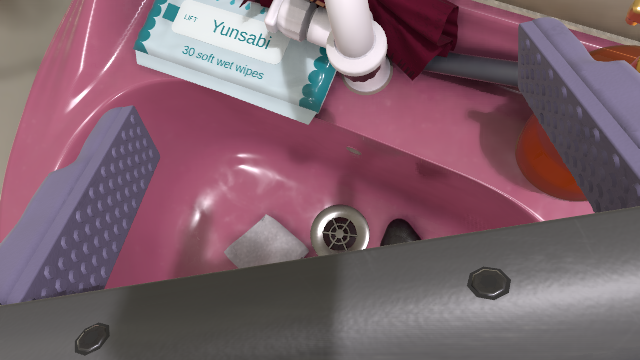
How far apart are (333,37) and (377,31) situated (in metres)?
0.019

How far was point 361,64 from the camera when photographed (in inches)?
8.45

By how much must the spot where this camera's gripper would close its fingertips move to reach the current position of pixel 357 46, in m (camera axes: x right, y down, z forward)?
(0.014, -0.029, 0.056)

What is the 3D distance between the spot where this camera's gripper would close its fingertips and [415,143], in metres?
0.244

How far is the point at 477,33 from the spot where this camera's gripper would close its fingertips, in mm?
243

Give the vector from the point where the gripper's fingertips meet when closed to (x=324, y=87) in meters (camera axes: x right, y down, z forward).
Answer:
(0.003, -0.047, 0.244)

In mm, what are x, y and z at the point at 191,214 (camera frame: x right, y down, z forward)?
(-140, 38, 557)

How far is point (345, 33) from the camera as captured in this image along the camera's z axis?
20.0cm

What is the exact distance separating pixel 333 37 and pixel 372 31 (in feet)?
0.061

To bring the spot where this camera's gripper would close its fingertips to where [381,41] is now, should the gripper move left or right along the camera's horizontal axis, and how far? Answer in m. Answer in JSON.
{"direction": "right", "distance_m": 0.025}

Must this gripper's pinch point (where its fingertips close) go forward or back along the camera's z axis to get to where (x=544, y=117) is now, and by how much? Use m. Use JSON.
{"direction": "back", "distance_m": 0.025}

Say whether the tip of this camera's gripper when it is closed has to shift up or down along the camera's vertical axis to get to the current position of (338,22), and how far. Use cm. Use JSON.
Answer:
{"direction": "up", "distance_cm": 3.6}

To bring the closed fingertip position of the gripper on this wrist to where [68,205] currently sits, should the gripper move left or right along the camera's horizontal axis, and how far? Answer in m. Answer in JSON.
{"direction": "left", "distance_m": 0.059}

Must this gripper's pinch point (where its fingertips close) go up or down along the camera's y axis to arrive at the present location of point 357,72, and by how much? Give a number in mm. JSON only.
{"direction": "up", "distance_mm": 21}

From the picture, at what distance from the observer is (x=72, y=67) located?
43.7 centimetres

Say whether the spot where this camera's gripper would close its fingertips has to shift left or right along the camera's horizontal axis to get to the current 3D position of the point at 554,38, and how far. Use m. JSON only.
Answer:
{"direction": "right", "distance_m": 0.056}

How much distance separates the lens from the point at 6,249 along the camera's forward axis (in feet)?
0.355

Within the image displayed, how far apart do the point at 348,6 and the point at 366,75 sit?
0.142ft

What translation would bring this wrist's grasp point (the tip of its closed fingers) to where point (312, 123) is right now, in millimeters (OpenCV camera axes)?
(-7, -22, 271)

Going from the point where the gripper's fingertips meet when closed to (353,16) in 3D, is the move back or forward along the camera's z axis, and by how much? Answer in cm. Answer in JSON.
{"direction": "forward", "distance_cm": 4.4}
